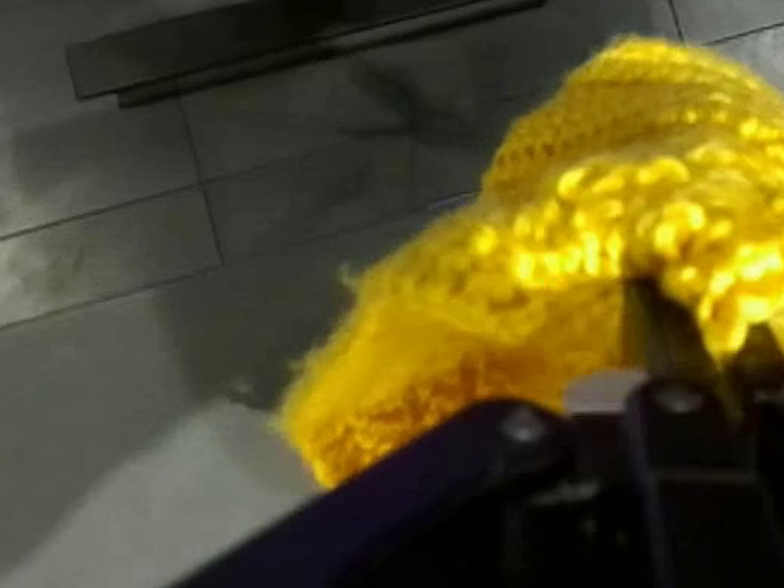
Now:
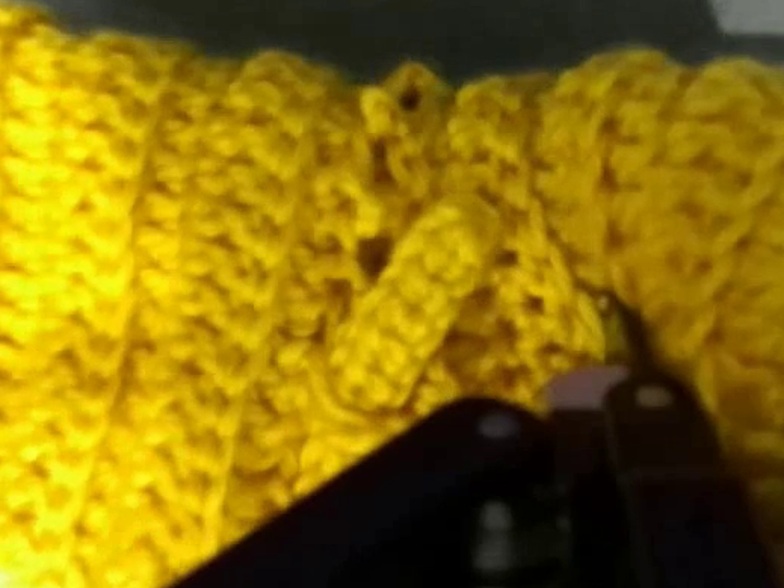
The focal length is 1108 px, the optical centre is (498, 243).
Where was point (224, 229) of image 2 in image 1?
hidden
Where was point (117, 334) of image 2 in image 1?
hidden
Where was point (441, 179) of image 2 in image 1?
hidden
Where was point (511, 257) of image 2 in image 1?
hidden
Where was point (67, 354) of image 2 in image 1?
hidden
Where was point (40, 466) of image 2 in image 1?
out of view
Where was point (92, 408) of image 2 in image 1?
hidden
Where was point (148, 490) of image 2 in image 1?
out of view
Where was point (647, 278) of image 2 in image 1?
moved
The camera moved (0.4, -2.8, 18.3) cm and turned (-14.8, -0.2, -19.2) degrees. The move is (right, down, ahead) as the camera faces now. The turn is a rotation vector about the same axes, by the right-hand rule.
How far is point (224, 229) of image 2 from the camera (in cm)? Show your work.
Match in image 1: hidden, so can't triangulate
Estimated depth: about 16.8 cm
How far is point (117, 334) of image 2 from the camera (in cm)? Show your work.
Match in image 1: hidden, so can't triangulate
Estimated depth: about 16.9 cm
